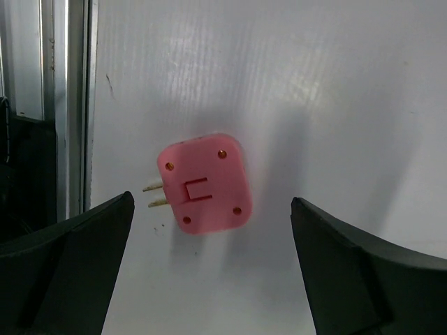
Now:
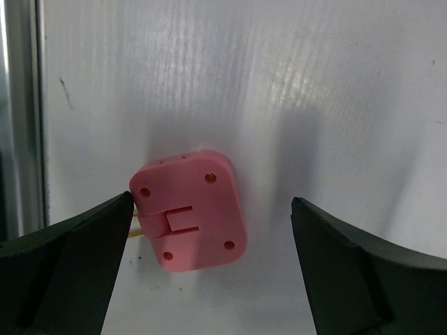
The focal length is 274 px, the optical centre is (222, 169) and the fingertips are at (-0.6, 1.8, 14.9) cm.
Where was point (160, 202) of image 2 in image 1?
[181, 174]
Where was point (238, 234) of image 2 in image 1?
[245, 201]
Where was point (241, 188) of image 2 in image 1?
[247, 163]
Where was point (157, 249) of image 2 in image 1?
[178, 214]
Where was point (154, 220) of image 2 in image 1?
[176, 189]
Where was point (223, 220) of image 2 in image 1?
[232, 189]
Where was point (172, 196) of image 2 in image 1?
[191, 169]
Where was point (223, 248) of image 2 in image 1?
[232, 214]
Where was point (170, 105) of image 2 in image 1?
[192, 96]
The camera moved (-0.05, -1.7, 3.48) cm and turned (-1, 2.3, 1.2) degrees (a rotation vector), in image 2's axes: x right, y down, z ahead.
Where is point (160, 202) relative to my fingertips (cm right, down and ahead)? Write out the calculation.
Same point in image 1: (181, 174)
Lens distortion: small
Corrected for the turn = (181, 174) rotated by (1, -2.3, -1.2) degrees = (170, 170)
Parallax in y = 170 - 202 = -32 px
Pixels from centre = 170 - 169 = 1 px
Depth = (focal length * move down - pixels from centre * move ahead) / parallax = (274 * (-1.7) - 1 * 3.48) / (-32) = (-465.8 - 3.48) / (-32) = -469.28 / (-32) = 14.7 cm
Right of the camera = (x - centre x) * depth / focal length = (160 - 222) * 14.7 / 274 = -3.3 cm
Down from the camera = (y - centre y) * depth / focal length = (202 - 169) * 14.7 / 274 = 1.8 cm
From the fingertips = (right, down, depth) - fingertips = (-3.3, 1.8, 14.7) - (-0.6, 1.8, 14.9) = (-2.7, 0.0, -0.2) cm
Between the fingers? maybe
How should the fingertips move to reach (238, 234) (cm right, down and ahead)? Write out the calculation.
Same point in image 1: (245, 201)
Lens distortion: small
Corrected for the turn = (245, 201) rotated by (1, -2.3, -1.2) degrees = (235, 196)
Parallax in y = 196 - 234 = -38 px
Pixels from centre = 196 - 169 = 27 px
Depth = (focal length * move down - pixels from centre * move ahead) / parallax = (274 * (-1.7) - 27 * 3.48) / (-38) = (-465.8 - 93.96) / (-38) = -559.76 / (-38) = 14.7 cm
Right of the camera = (x - centre x) * depth / focal length = (238 - 222) * 14.7 / 274 = 0.9 cm
Down from the camera = (y - centre y) * depth / focal length = (234 - 169) * 14.7 / 274 = 3.5 cm
From the fingertips = (right, down, depth) - fingertips = (0.9, 3.5, 14.7) - (-0.6, 1.8, 14.9) = (1.5, 1.7, -0.2) cm
Between the fingers? yes
